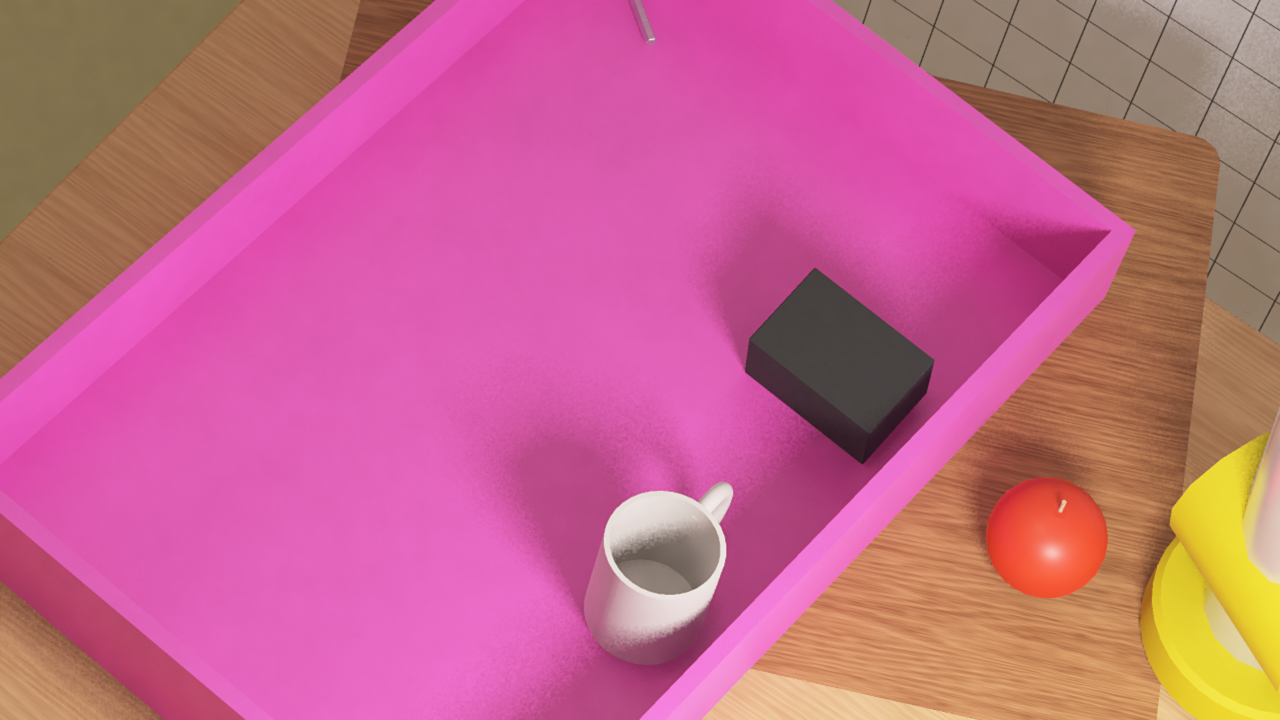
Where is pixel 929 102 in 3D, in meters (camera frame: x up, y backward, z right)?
(0.154, -2.513, 0.173)

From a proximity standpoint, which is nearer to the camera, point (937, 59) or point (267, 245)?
point (267, 245)

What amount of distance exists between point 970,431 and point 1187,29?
43.8 centimetres

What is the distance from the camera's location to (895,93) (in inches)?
99.60

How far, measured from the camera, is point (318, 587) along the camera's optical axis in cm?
235.3

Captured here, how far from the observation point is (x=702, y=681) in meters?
2.279

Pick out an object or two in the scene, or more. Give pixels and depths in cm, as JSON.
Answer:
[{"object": "mug", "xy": [657, 574], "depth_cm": 238.6}]

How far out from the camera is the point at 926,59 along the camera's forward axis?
9.707 ft

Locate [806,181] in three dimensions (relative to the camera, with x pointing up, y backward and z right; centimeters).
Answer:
(10.8, -254.7, 10.1)

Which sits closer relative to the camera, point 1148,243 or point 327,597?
point 327,597

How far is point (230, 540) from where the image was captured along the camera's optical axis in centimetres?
236.0

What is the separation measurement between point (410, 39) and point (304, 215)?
121 mm

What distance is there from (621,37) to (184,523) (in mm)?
439

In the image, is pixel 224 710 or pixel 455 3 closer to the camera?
pixel 224 710

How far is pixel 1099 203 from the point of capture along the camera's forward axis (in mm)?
2483

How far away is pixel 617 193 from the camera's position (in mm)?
2522

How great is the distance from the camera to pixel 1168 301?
2.546 m

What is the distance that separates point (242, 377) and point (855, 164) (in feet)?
1.341
